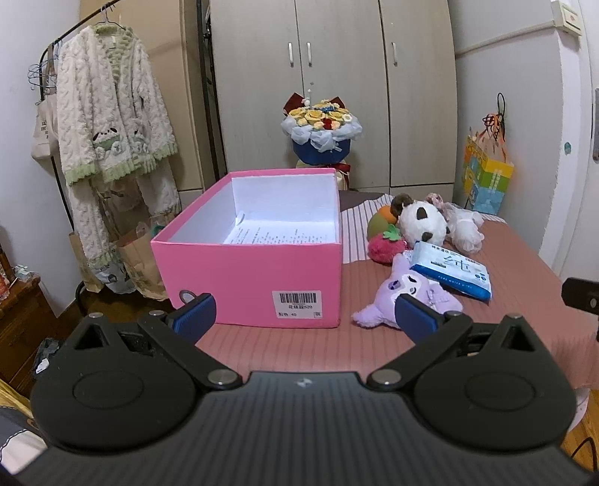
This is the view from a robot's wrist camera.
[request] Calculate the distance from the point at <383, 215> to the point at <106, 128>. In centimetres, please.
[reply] 95.8 centimeters.
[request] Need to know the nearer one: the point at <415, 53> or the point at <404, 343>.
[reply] The point at <404, 343>.
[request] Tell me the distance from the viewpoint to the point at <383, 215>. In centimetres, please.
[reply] 46.8 centimeters.
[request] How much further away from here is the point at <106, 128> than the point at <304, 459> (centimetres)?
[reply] 73.8 centimeters.
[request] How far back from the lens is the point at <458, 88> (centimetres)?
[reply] 105.3 centimeters.
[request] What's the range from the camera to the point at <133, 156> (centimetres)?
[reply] 92.3 centimeters.
